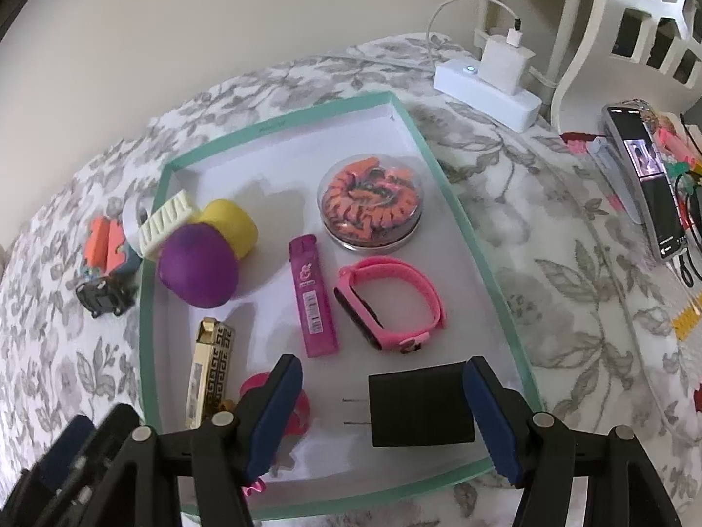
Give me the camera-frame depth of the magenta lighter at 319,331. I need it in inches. From the lens, the magenta lighter at 319,331 is about 6.7 in away.
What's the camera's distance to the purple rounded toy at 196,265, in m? Seen from the camera, the purple rounded toy at 196,265 lies at a depth of 0.149 m.
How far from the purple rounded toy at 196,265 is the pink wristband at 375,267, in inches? In the real scene, the pink wristband at 375,267 and the purple rounded toy at 196,265 are separated by 4.2 in, point to point.
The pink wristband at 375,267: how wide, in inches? The estimated width of the pink wristband at 375,267 is 1.9 in.
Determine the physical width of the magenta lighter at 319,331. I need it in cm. The real width of the magenta lighter at 319,331 is roughly 1.9 cm.
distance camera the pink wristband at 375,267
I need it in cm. The range from the camera to the pink wristband at 375,267 is 18.0 cm.
